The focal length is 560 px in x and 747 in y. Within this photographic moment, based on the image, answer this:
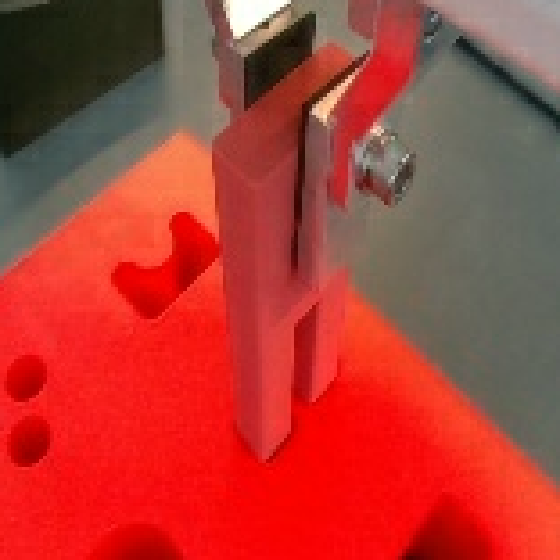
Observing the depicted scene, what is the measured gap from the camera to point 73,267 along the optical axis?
8.98 inches

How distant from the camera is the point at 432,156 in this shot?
1.158ft

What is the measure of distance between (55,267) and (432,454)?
0.517 feet

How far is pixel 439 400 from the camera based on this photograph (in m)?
0.212

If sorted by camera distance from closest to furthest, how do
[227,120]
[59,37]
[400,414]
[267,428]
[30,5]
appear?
1. [267,428]
2. [400,414]
3. [30,5]
4. [59,37]
5. [227,120]

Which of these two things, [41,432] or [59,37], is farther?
[59,37]

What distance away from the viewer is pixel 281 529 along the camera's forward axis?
0.183 m

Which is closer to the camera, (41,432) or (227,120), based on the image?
(41,432)

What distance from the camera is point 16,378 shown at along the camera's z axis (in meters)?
0.206

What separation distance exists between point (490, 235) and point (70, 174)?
0.241 meters

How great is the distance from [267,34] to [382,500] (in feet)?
0.401

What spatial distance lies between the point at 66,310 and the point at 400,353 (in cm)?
13.2

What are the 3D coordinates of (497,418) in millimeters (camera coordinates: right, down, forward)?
(104, 50, 268)

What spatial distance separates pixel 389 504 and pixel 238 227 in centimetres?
10.2

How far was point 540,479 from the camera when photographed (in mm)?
200

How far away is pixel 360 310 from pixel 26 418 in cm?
13.1

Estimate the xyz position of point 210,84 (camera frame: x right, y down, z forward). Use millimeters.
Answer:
(-45, -94, 370)

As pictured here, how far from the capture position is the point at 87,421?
0.643 ft

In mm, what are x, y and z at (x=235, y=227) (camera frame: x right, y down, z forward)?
(-10, -9, 131)

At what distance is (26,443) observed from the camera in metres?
0.196

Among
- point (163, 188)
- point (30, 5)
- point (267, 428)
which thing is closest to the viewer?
point (267, 428)

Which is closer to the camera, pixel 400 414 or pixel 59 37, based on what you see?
pixel 400 414

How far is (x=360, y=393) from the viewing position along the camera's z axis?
0.211m
